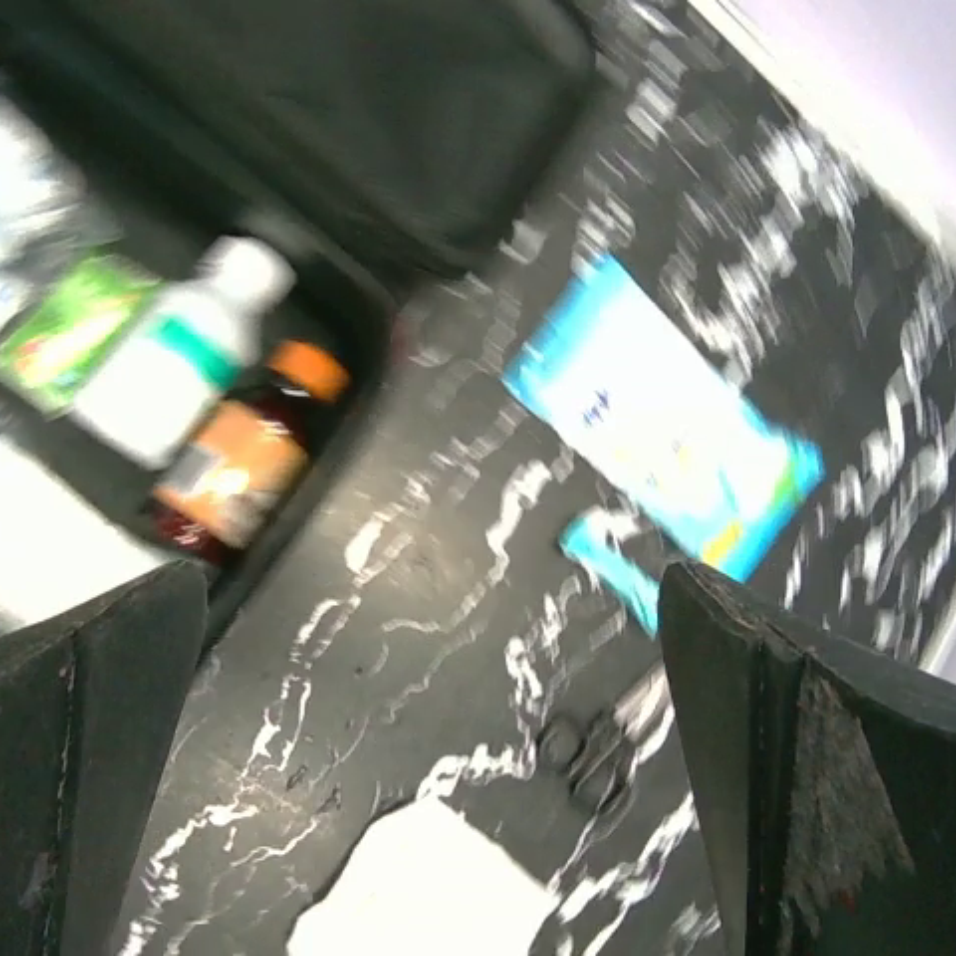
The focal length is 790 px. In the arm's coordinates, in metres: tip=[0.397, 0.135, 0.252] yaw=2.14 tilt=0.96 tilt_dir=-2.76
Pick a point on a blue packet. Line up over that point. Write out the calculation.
Blue packet: pixel (662, 435)
Going straight down, the gripper lands at: (314, 543)
Gap right in the image ≈ 0.182 m
Gap up in the image ≈ 0.058 m
Image right, in the arm's axes = (cos(yaw), sin(yaw)) = (cos(2.14), sin(2.14)) = (-0.539, 0.842)
Image up, in the arm's axes = (-sin(yaw), cos(yaw)) = (-0.842, -0.539)
Move = gap right * image right + gap up * image up = 0.182 * (-0.539, 0.842) + 0.058 * (-0.842, -0.539) = (-0.147, 0.122) m
Target = tip + move = (0.397, 0.135) + (-0.147, 0.122) = (0.250, 0.257) m
Length of the move = sqrt((-0.147)^2 + 0.122^2) = 0.191 m
Already lined up (within 0.02 m)? 0.191 >= 0.02, so no
